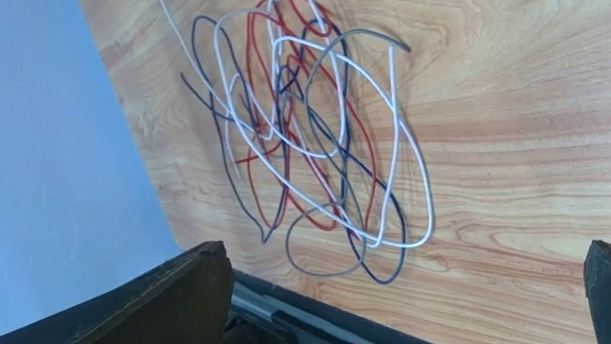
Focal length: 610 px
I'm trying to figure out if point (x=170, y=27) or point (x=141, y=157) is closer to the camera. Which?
point (x=170, y=27)

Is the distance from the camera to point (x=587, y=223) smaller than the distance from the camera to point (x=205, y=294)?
nope

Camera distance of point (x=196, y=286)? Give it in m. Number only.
0.129

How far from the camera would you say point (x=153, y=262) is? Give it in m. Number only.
0.905

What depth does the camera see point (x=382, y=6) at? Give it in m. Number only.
0.273

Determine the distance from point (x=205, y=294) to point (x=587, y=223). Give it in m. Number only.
0.145

